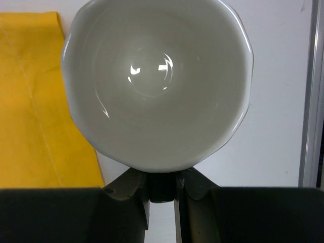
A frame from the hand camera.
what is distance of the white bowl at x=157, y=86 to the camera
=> 114 millimeters
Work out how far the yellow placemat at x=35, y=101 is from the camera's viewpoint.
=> 179 millimeters
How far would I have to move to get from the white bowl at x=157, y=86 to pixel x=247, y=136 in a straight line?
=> 148 millimeters
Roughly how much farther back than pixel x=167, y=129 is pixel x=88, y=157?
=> 96 millimeters
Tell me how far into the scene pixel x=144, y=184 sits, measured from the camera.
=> 90 millimeters
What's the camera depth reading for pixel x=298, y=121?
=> 223 millimeters
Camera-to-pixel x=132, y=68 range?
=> 109 millimeters
